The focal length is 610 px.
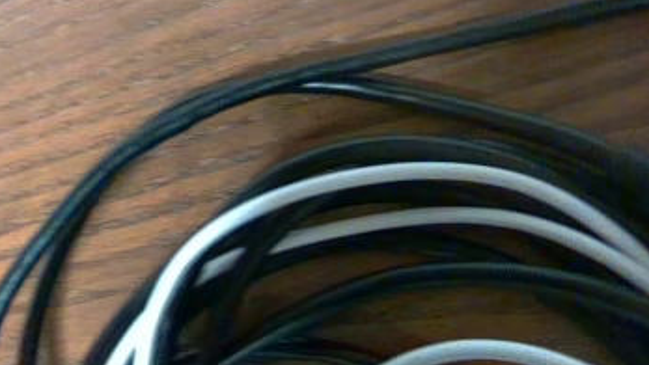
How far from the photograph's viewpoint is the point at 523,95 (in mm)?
126

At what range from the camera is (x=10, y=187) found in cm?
14.4

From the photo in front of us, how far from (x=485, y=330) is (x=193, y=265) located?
0.06 m

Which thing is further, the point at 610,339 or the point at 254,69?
the point at 254,69

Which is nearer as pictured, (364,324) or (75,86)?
(364,324)

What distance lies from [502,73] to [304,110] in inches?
1.54

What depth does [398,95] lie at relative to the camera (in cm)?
12.8

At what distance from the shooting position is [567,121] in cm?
12.3

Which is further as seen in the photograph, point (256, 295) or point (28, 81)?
point (28, 81)

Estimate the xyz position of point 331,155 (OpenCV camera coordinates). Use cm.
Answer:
(0.1, -0.5, 12.6)

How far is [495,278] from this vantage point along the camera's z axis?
11.4 centimetres

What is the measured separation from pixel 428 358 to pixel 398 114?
0.05m

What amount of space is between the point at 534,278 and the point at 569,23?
0.05m

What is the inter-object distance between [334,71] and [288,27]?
1.7cm

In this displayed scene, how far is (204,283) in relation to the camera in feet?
0.40

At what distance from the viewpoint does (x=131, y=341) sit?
0.393 ft

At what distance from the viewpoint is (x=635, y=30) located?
0.12 metres

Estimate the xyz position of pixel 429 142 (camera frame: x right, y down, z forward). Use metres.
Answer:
(0.020, -0.008, 0.123)

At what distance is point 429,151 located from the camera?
0.400 feet

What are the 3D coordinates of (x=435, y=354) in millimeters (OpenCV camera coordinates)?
(20, 32, 114)
